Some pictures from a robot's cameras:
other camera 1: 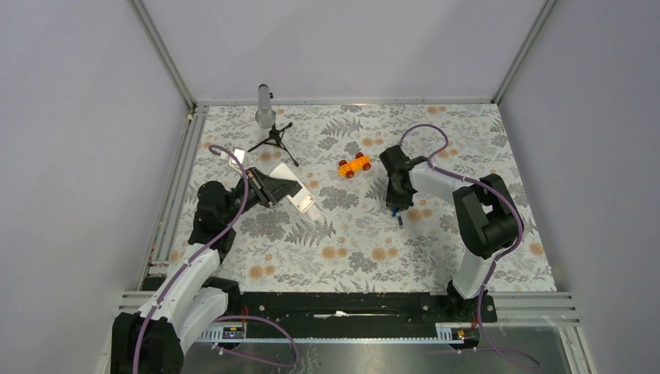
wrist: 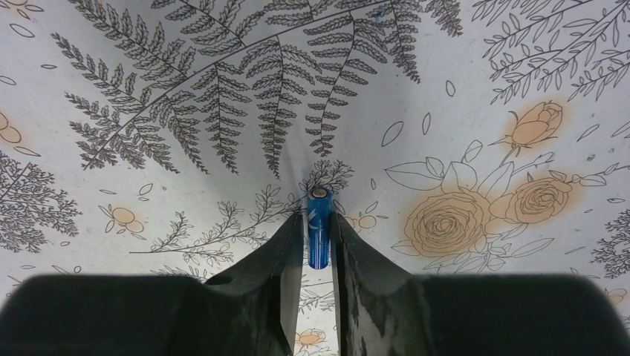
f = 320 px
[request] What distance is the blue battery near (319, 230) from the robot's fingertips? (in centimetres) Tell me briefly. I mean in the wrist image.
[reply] About 0.5 cm.
